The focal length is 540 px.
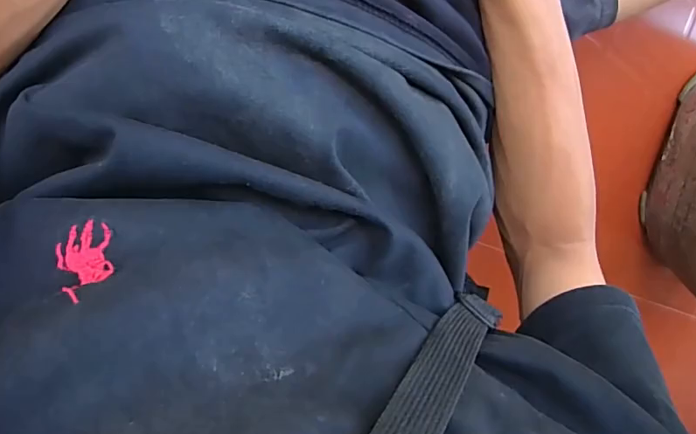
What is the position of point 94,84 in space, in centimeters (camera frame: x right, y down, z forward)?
(-10.4, -5.4, 20.0)

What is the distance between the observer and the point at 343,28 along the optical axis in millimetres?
231

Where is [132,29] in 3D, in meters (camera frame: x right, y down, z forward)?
(-0.088, -0.077, 0.199)

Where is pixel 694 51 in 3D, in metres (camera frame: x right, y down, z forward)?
(0.436, -0.189, 0.539)

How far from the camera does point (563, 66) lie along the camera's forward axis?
290mm

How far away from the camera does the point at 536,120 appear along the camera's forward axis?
30.4 cm

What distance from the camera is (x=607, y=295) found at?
310 millimetres

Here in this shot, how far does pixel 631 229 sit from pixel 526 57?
46.1 centimetres

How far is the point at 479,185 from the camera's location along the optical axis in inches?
10.76

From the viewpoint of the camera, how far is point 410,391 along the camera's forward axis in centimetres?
19.1

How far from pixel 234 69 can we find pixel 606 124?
473 mm

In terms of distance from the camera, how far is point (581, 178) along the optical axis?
33.1cm

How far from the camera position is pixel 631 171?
0.586 m

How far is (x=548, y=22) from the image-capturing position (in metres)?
0.271
